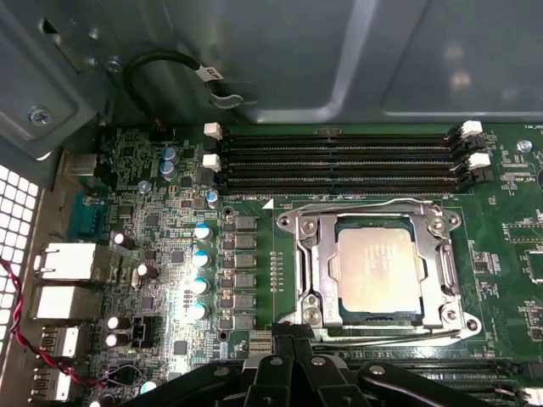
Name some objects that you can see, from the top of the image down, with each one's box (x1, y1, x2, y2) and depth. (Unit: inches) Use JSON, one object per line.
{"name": "black cable", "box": [122, 50, 221, 129], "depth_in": 6.0}
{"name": "green motherboard", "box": [91, 124, 543, 405], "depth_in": 7.1}
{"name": "black RAM slot", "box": [225, 134, 449, 148], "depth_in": 7.9}
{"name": "cylindrical capacitor", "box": [161, 147, 179, 164], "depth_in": 7.7}
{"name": "black RAM slot", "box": [223, 148, 451, 164], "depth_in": 7.8}
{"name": "cylindrical capacitor", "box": [160, 161, 177, 181], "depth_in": 7.5}
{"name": "black RAM slot", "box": [227, 162, 455, 179], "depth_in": 7.7}
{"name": "cylindrical capacitor", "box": [137, 180, 152, 194], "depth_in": 7.7}
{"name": "cylindrical capacitor", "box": [205, 190, 221, 209], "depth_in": 7.3}
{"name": "metal CPU socket bracket", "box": [277, 198, 481, 346], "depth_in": 6.7}
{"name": "cylindrical capacitor", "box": [193, 223, 213, 242], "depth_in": 7.0}
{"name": "cylindrical capacitor", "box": [114, 232, 136, 250], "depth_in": 6.9}
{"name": "cylindrical capacitor", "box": [193, 250, 211, 269], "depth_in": 6.8}
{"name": "cylindrical capacitor", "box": [137, 264, 159, 279], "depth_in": 6.7}
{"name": "cylindrical capacitor", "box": [191, 277, 210, 295], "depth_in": 6.7}
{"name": "cylindrical capacitor", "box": [188, 303, 209, 321], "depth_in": 6.6}
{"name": "cylindrical capacitor", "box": [107, 316, 132, 330], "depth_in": 6.3}
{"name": "cylindrical capacitor", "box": [105, 333, 130, 348], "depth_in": 6.2}
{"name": "cylindrical capacitor", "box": [140, 378, 162, 394], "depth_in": 6.2}

